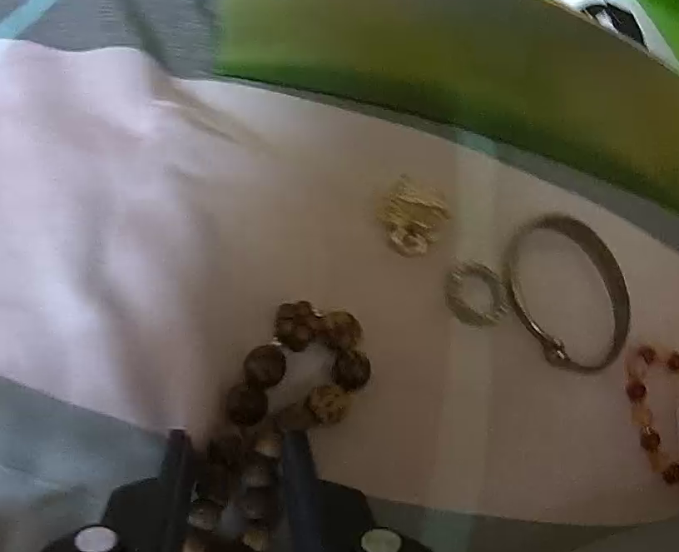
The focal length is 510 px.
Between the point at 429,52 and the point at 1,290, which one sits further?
the point at 429,52

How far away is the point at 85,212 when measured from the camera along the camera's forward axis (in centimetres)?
14.1

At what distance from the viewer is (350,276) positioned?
0.157 metres

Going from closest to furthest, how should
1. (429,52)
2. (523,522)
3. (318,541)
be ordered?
(318,541) → (523,522) → (429,52)

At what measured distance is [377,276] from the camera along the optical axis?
6.30 inches

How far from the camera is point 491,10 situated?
15.4 cm

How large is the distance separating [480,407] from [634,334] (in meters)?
0.088

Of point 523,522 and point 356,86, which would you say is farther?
point 356,86

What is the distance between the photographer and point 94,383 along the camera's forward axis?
0.393ft

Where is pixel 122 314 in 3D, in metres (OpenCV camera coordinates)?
(-0.059, 0.010, 0.130)

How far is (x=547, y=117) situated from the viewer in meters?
0.194

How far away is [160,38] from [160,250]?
0.341 ft

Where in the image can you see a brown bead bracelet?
[300,369]

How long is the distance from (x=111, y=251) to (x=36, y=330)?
3.2 cm

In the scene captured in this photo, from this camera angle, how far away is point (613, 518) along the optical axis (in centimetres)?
14.5

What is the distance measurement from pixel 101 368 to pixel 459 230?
0.413ft

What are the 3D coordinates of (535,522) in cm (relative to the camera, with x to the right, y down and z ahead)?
(6.4, 7.3, 13.7)

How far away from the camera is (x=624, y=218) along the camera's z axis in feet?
0.703
